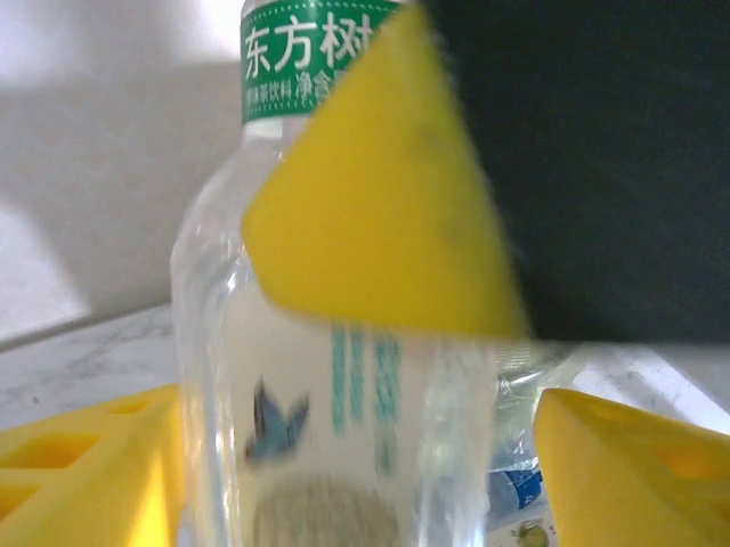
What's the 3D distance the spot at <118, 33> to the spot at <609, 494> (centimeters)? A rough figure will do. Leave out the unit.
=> 53
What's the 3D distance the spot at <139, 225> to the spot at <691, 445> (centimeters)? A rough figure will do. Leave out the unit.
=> 61
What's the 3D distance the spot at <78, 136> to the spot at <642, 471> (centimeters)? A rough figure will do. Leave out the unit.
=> 56
